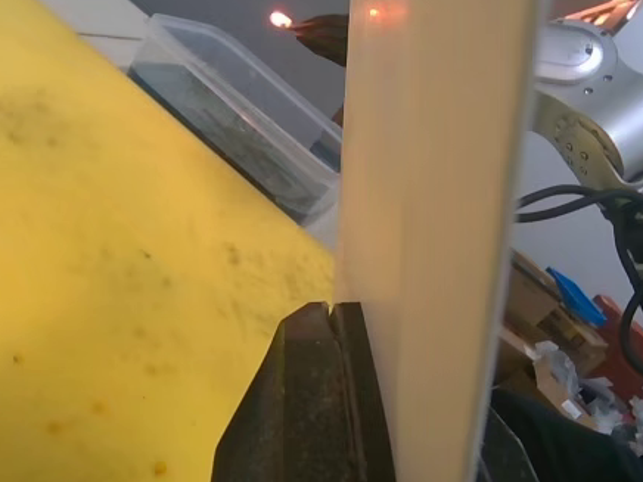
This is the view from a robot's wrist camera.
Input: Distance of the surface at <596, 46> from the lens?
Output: About 329 mm
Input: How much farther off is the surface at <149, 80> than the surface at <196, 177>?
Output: About 69 mm
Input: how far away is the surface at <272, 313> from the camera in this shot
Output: About 321 mm
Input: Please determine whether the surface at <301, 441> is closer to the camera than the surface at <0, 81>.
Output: Yes
